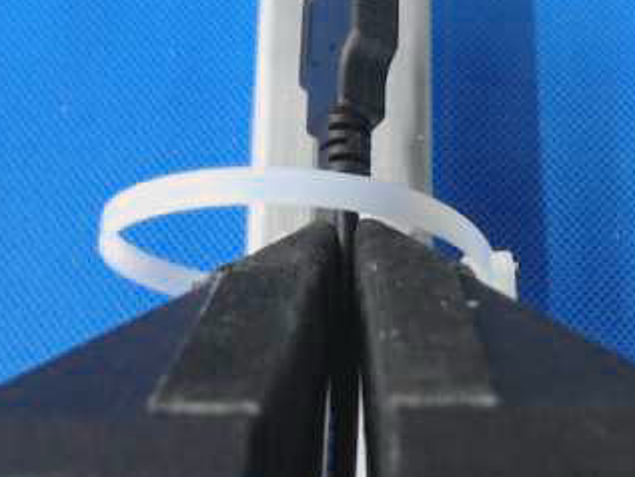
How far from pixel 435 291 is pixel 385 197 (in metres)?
0.04

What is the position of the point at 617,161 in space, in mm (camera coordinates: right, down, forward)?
(56, -14, 242)

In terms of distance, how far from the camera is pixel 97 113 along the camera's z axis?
0.25 meters

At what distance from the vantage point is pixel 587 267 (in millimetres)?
233

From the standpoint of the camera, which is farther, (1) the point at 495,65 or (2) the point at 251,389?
(1) the point at 495,65

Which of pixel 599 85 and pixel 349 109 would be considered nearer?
pixel 349 109

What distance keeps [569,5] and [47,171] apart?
0.349 ft

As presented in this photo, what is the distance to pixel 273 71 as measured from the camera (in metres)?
0.21

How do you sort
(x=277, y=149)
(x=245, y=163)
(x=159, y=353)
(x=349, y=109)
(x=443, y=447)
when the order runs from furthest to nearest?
(x=245, y=163)
(x=277, y=149)
(x=349, y=109)
(x=159, y=353)
(x=443, y=447)

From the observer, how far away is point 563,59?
25.0cm

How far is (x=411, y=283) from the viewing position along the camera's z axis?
0.392 feet

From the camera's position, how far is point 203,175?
0.15 meters

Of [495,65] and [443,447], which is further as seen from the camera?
[495,65]

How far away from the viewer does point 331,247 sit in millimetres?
140

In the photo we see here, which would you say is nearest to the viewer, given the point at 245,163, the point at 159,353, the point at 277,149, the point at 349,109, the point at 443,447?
the point at 443,447

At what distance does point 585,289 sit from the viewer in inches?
9.11

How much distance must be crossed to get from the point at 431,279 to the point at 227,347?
0.087ft

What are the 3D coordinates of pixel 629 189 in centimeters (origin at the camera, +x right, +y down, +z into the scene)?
(5.8, -0.9, 23.9)

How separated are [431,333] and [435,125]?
14.6 centimetres

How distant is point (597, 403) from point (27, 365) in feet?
0.53

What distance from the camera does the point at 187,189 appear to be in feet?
0.49

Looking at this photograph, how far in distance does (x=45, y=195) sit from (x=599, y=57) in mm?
109

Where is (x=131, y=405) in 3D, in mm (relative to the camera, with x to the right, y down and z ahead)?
(-12, 11, 84)
